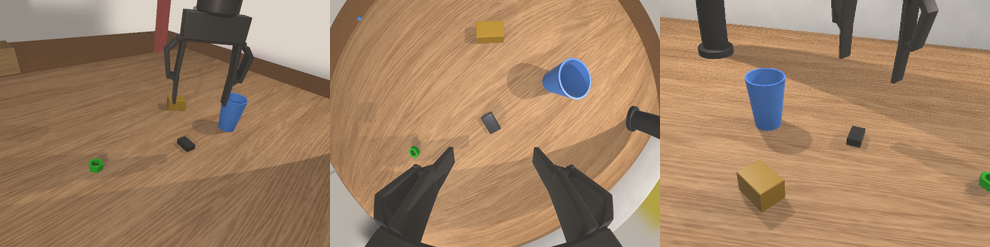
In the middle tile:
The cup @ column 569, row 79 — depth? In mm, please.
220 mm
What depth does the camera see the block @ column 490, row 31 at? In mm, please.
204 mm
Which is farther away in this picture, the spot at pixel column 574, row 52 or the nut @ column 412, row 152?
the nut @ column 412, row 152
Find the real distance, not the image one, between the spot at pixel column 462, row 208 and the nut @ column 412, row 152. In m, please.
0.228 m
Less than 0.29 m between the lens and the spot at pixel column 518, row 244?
no
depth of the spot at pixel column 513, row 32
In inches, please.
9.2 in
